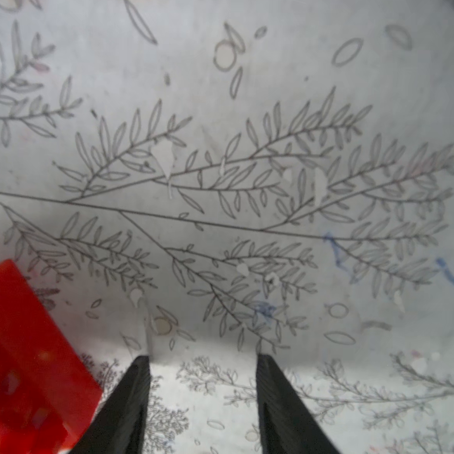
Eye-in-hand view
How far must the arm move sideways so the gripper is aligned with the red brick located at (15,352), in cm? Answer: left: 6.0
